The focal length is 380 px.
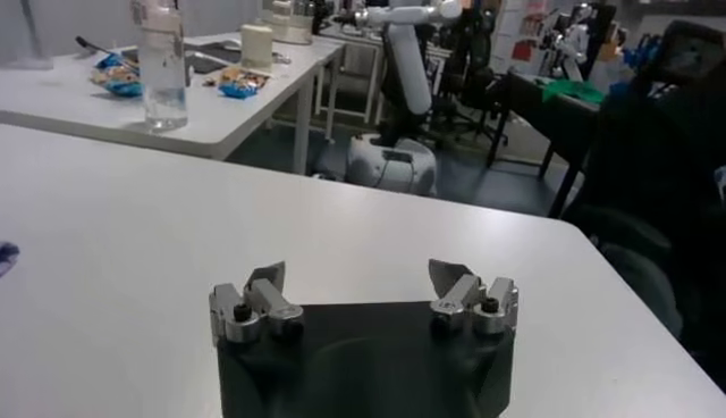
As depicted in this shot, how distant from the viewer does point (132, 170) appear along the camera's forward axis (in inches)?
19.68

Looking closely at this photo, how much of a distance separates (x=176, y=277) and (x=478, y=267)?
0.314m

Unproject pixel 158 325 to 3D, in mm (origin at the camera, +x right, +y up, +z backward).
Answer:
(-164, -88, -293)

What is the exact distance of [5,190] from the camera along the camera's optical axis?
415 mm

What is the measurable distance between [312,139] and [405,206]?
107.65 inches

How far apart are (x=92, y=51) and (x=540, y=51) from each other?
17.018 feet

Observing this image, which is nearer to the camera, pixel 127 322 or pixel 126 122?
pixel 127 322

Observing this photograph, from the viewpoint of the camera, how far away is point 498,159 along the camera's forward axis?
11.105 ft

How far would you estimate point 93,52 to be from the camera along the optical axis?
1063 millimetres

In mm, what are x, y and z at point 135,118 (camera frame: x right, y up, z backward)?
(-415, 169, -669)

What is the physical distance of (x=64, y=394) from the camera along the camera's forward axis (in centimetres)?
23.7

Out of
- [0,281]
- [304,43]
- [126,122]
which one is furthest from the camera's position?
[304,43]

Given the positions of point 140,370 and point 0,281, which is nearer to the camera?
point 140,370

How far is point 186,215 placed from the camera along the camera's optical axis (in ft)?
1.410

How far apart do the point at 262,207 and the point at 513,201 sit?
249.6cm

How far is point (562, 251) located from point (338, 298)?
12.47 inches

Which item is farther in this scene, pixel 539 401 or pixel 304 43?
pixel 304 43

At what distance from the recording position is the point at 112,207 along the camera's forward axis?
0.420 metres

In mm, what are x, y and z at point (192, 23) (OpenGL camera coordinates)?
(-1372, 1486, -2925)

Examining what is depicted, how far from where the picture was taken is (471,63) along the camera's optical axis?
358.0cm

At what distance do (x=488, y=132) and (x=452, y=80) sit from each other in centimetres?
61.9

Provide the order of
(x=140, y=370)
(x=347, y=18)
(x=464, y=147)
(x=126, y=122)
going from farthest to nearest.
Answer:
(x=464, y=147)
(x=347, y=18)
(x=126, y=122)
(x=140, y=370)

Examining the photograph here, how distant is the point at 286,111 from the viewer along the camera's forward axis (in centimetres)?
351.4
